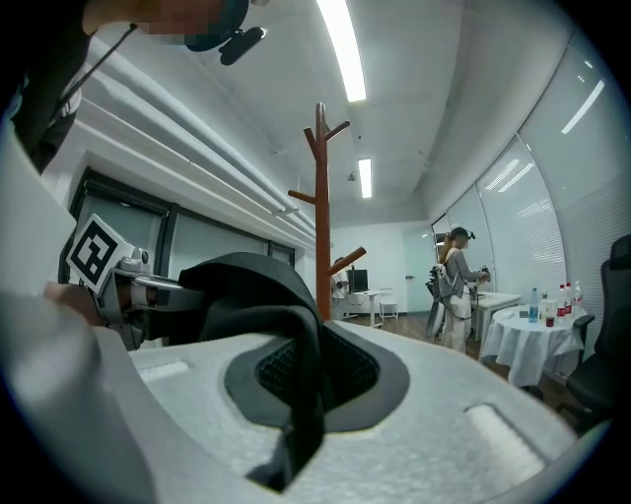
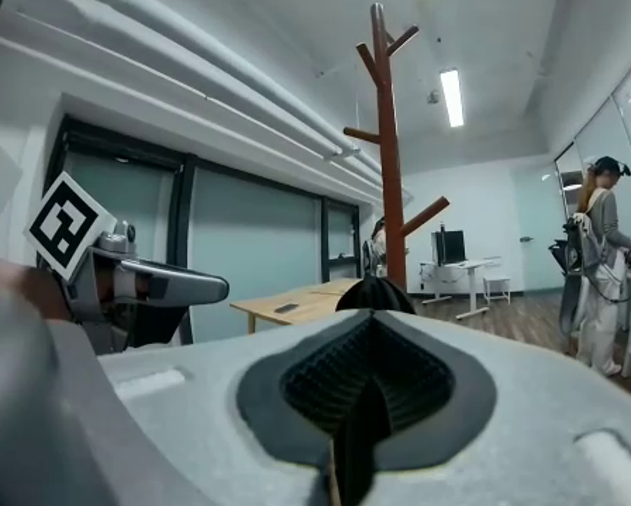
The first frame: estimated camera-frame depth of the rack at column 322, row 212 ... 0.35 m.
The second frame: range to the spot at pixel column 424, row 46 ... 1.60 m.
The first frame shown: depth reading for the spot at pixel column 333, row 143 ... 2.48 m.
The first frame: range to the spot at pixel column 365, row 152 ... 2.69 m.
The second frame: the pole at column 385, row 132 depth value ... 0.33 m.
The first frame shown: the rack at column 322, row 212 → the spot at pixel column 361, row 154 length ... 3.20 m.
